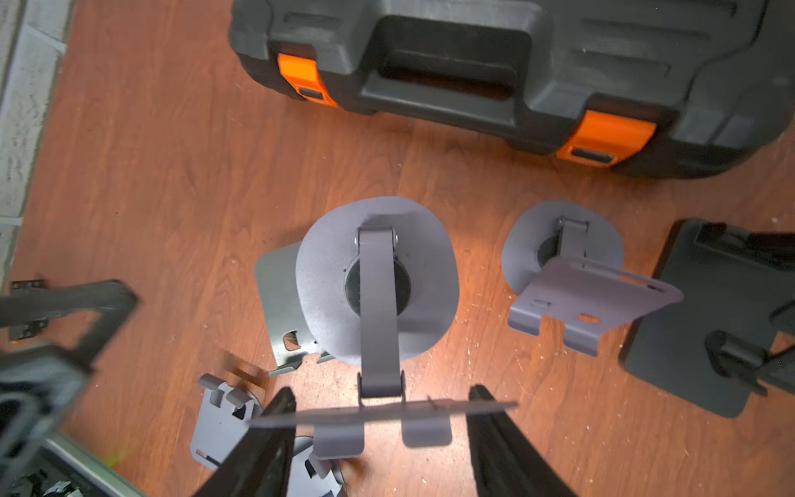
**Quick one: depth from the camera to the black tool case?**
about 14.2 cm

